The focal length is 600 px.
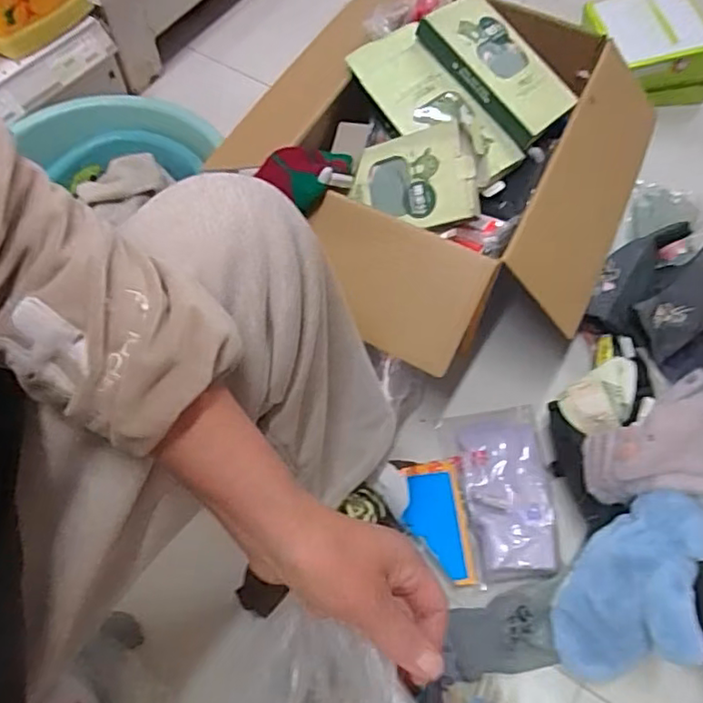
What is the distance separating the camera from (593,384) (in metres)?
0.70

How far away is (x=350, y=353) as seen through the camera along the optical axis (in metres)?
0.54

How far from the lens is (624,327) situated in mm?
784

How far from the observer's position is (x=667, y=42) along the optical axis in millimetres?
1142

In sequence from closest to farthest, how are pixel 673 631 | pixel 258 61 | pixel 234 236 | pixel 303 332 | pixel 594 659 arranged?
pixel 234 236 → pixel 303 332 → pixel 673 631 → pixel 594 659 → pixel 258 61

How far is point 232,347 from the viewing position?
0.33m

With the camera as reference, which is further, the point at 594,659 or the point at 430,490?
the point at 430,490

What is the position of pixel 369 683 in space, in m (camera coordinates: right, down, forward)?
(0.010, 0.184, 0.342)

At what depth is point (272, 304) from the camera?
1.259ft

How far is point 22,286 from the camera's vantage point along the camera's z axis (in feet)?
0.95

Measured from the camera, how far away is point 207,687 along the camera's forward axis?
0.67 meters

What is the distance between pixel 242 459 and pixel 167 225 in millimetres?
153

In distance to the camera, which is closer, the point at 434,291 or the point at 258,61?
the point at 434,291

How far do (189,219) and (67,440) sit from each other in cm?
14.9

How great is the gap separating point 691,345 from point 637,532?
1.046 ft

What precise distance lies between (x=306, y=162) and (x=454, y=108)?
222 millimetres

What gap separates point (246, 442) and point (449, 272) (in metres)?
0.41

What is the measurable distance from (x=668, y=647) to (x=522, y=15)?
2.716 feet

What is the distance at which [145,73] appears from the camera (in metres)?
1.07

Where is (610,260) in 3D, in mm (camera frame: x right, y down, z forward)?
(366, -130, 828)

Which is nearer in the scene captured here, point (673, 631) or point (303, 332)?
point (303, 332)

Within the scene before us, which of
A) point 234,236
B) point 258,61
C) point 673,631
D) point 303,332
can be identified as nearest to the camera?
point 234,236

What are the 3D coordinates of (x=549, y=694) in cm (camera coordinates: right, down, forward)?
(22.0, 37.7, 66.8)
